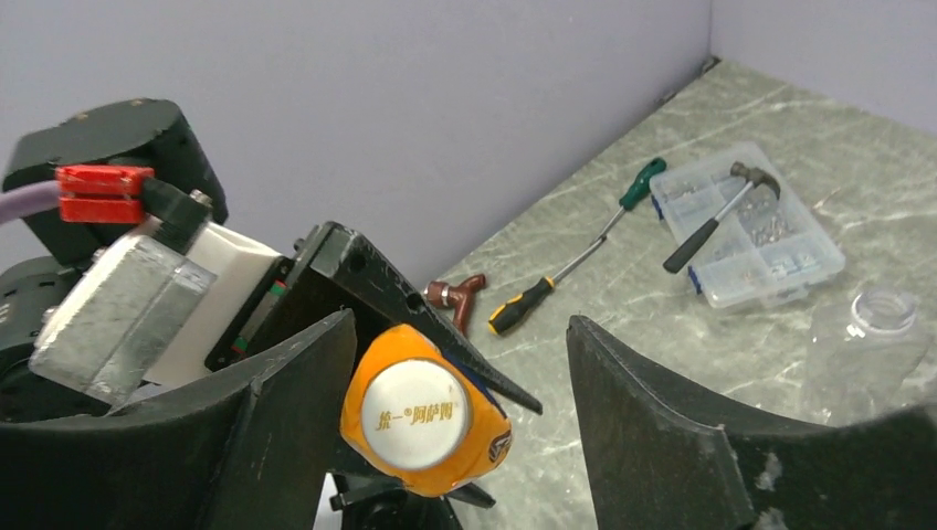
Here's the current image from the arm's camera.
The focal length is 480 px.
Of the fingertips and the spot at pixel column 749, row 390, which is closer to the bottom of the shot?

the spot at pixel column 749, row 390

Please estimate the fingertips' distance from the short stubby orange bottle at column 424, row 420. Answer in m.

0.030 m

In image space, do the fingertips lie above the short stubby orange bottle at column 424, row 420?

yes

